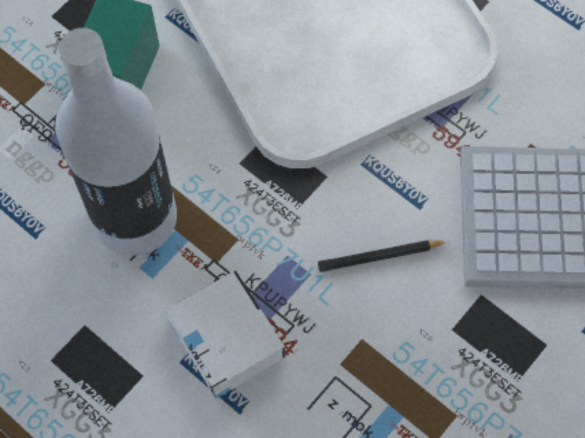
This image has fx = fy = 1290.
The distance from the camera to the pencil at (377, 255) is 112.8 cm.
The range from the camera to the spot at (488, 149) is 116.0 cm.
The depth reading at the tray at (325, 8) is 123.2 cm.
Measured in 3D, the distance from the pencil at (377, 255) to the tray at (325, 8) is 25.9 cm.
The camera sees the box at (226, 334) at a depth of 108.0 cm.
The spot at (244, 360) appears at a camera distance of 107.1 cm.
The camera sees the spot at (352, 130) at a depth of 118.1 cm.
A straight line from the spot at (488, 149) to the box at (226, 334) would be 29.1 cm long.
